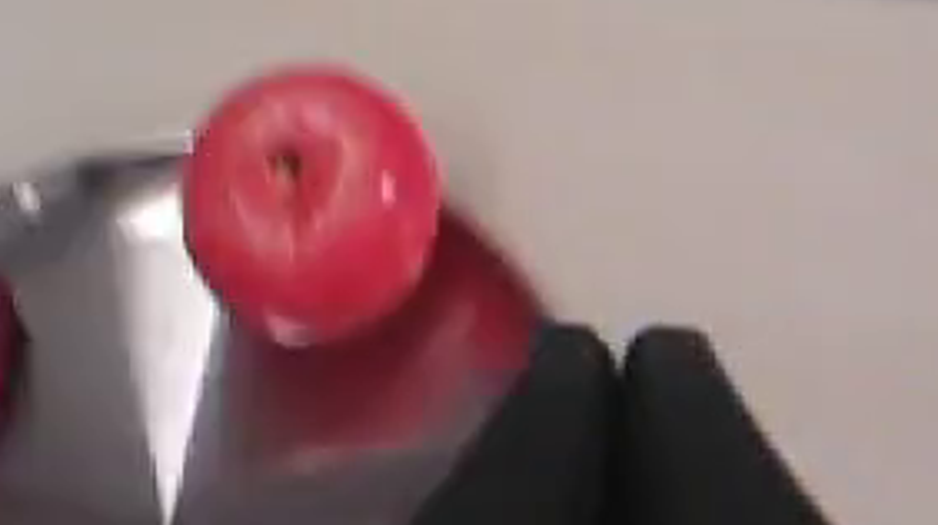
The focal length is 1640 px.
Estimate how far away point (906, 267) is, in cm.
58.4
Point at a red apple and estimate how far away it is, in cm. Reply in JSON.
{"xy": [311, 184], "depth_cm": 50.4}
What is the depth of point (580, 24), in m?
0.651
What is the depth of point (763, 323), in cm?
56.9
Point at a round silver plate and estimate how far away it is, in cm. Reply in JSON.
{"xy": [187, 483], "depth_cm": 53.0}
